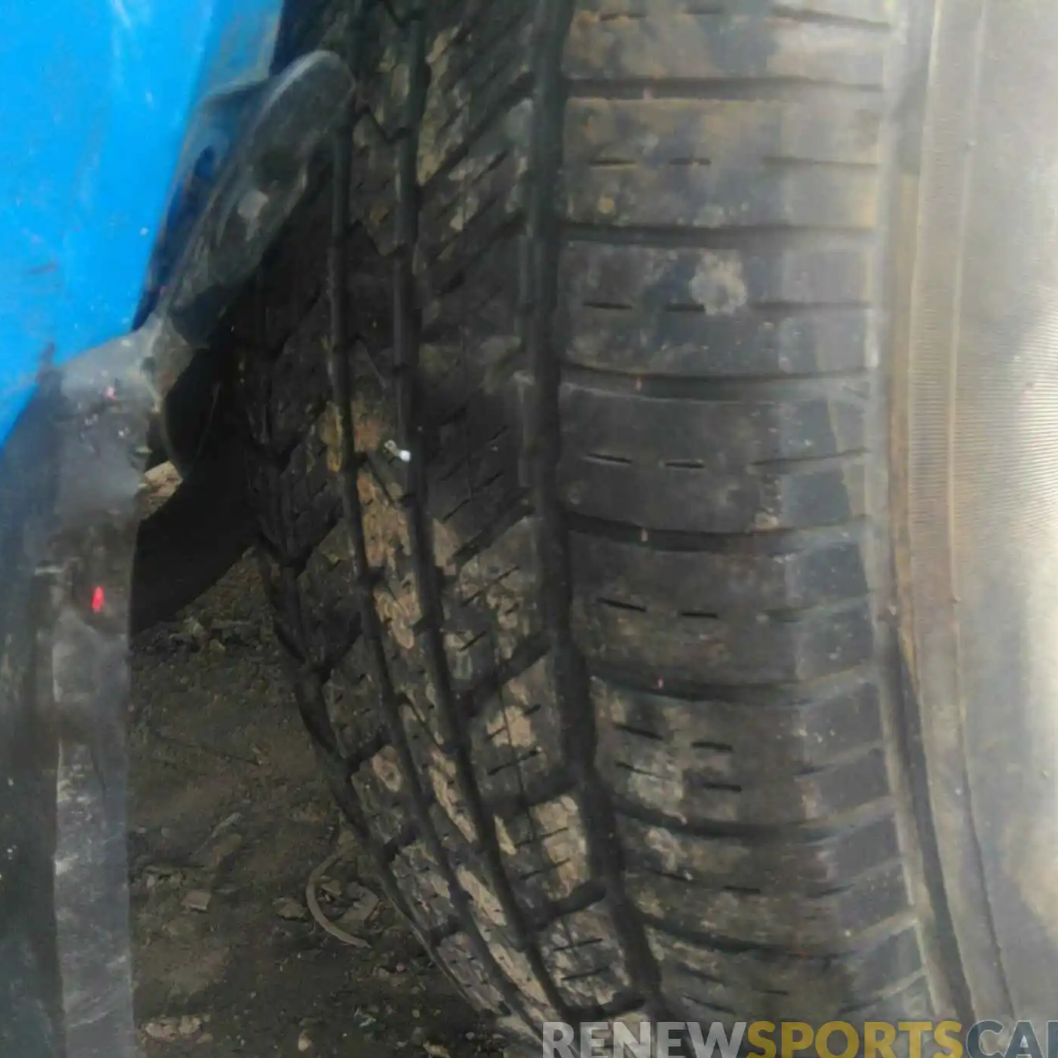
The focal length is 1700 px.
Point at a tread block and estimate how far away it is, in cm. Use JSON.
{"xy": [722, 49], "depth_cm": 25.8}
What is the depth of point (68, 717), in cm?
27.6
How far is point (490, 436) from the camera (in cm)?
27.9
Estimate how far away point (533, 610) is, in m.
0.282
